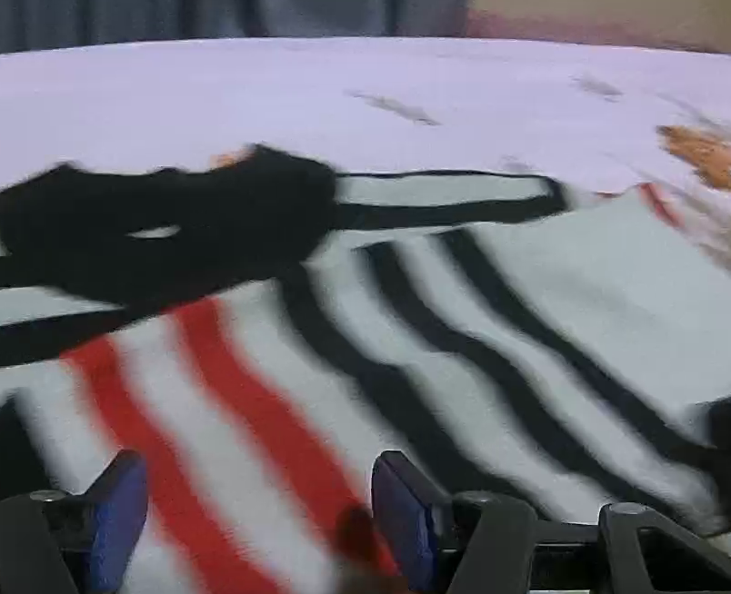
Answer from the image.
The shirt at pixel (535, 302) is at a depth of 25.7 cm.
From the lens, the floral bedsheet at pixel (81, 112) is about 34.0 cm away.
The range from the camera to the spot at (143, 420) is 17.9 cm.
